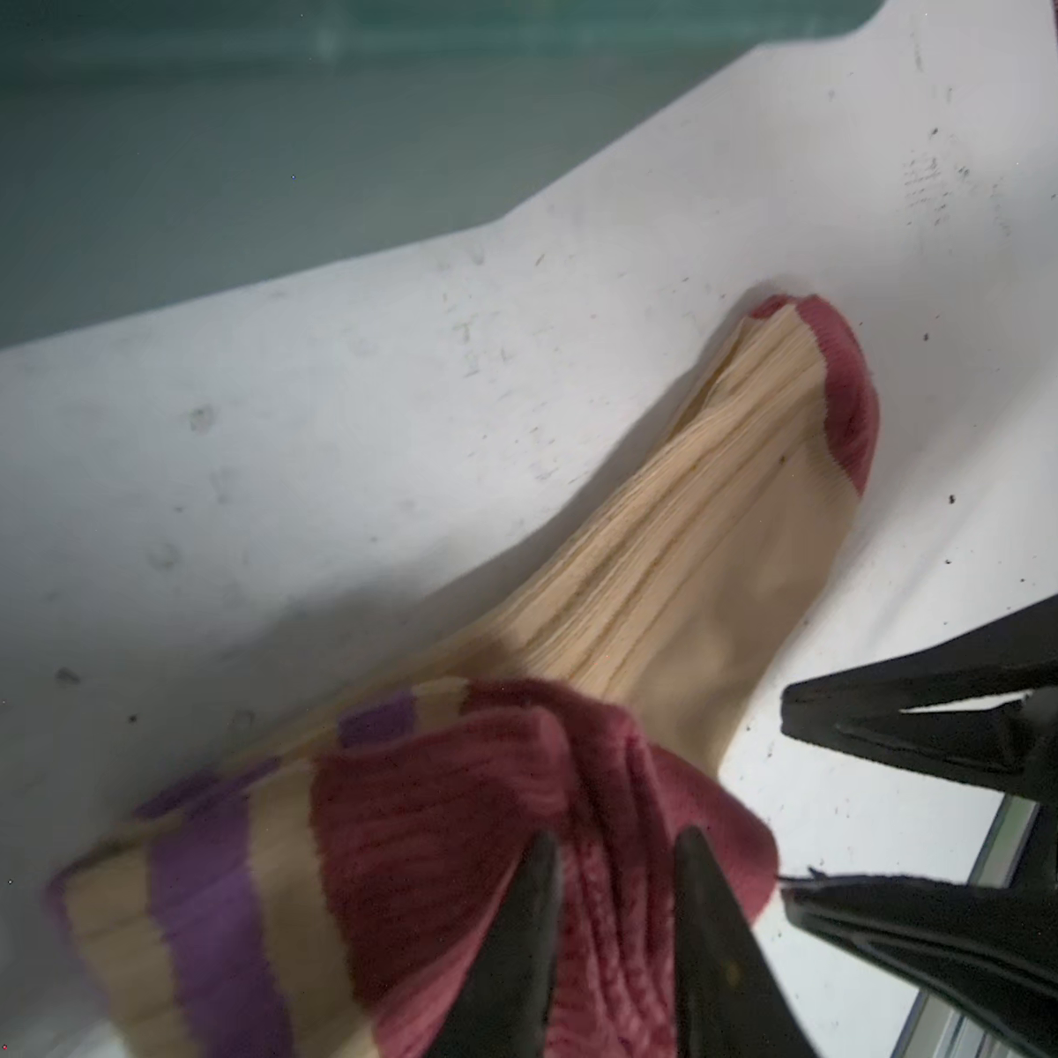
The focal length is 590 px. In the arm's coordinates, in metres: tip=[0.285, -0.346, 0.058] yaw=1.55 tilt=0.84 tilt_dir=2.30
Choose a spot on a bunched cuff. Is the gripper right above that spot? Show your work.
Bunched cuff: pixel (504, 826)
Where the gripper would land: (590, 852)
Offset right in the image ≈ -0.014 m
Offset up in the image ≈ 0.006 m
Image right, in the arm's axes = (cos(yaw), sin(yaw)) = (cos(1.55), sin(1.55)) = (0.021, 1.000)
Image up, in the arm's axes = (-sin(yaw), cos(yaw)) = (-1.000, 0.021)
Move = offset right × image right + offset up × image up = -0.014 × (0.021, 1.000) + 0.006 × (-1.000, 0.021) = (-0.006, -0.014) m
New position = tip + move = (0.285, -0.346) + (-0.006, -0.014) = (0.279, -0.360) m
Length of the move = √((-0.006)² + (-0.014)²) = 0.015 m
Lined up (within 0.02 m)? 0.015 < 0.02, so yes
